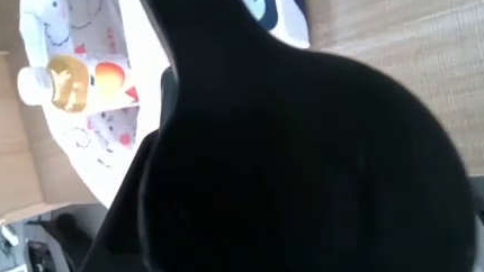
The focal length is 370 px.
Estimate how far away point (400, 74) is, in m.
0.319
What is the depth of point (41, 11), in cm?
41.8
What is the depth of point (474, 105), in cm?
29.0
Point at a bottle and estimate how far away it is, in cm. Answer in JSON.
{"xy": [86, 88], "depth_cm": 39.5}
